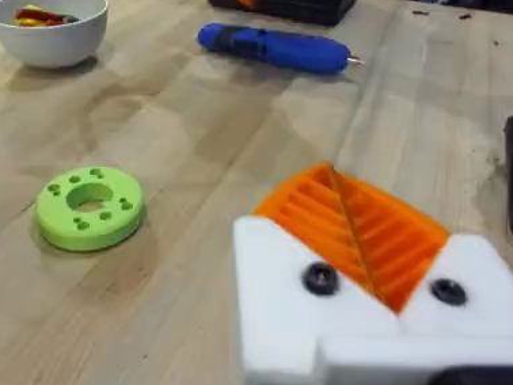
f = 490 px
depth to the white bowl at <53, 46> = 594 mm.
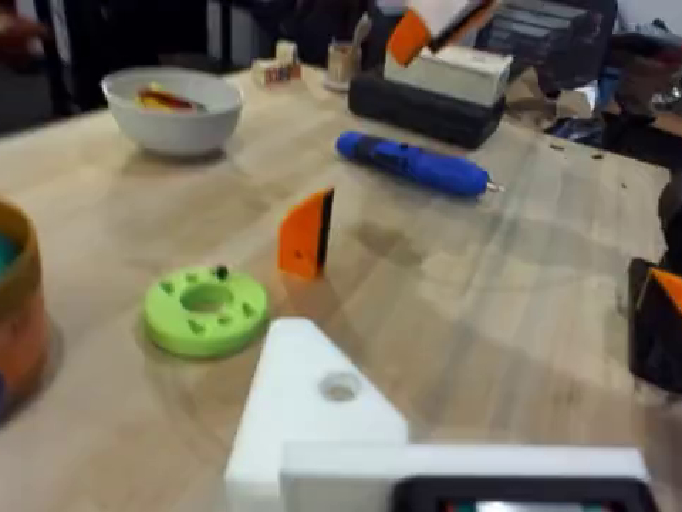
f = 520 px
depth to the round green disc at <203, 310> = 401 mm.
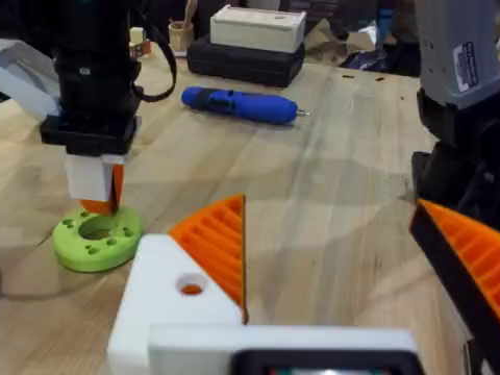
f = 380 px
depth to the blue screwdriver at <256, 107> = 630 mm.
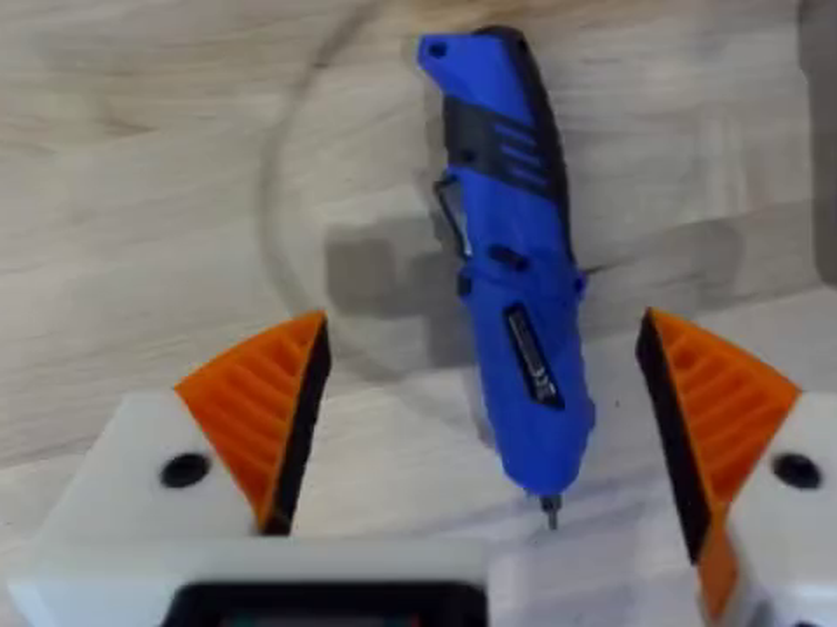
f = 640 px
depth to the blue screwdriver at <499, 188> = 256 mm.
